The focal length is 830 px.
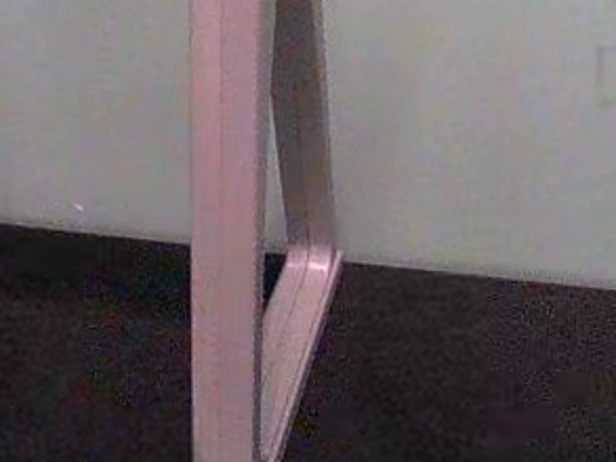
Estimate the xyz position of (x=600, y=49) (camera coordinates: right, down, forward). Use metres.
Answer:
(0.120, -0.075, 0.357)

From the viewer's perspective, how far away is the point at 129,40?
0.397 meters

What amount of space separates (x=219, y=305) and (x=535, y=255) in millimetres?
202

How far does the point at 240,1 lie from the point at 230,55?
0.050 ft

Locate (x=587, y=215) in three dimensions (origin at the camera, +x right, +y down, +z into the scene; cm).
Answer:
(12.6, -0.7, 39.4)

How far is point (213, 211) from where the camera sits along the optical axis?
0.249 meters

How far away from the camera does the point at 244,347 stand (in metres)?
0.263

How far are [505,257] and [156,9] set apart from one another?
8.06 inches

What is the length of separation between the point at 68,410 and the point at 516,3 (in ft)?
0.825

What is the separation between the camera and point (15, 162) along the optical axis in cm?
44.6

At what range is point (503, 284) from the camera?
16.05 inches

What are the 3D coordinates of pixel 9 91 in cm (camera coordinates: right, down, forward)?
(-15.7, -7.4, 42.3)

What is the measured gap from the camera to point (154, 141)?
423 millimetres

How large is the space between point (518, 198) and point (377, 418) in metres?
0.130

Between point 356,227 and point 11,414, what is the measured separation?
18.6cm

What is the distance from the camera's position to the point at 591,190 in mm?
388

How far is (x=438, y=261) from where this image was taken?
1.376 ft

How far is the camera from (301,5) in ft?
0.977
